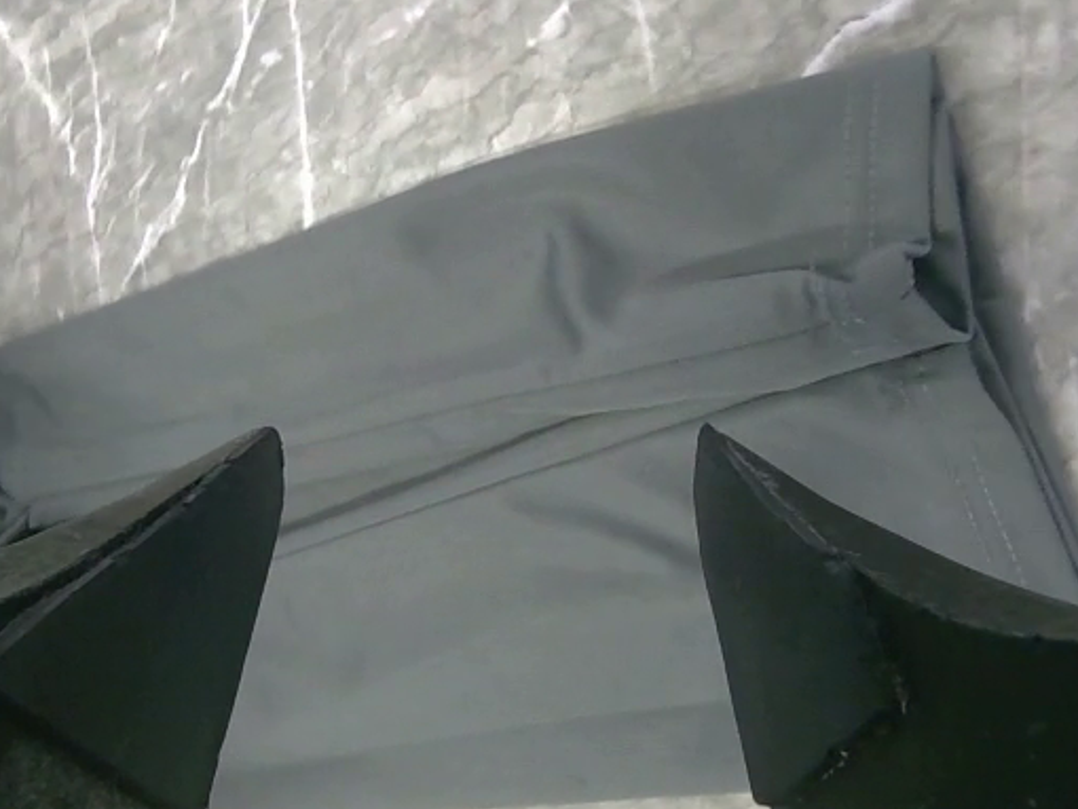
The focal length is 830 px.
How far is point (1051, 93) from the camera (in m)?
0.208
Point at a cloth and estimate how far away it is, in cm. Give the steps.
Location: (489, 360)
Edges: (350, 217), (527, 801)
Size in pixels = sqrt((527 - 350)**2 + (801 - 217)**2) = 610 px
Physical size ~ 22.5 cm
Distance = focal length * physical size / size in pixels = 830 * 22.5 / 610 = 30.6 cm
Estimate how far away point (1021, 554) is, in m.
0.230
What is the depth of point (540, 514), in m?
0.285
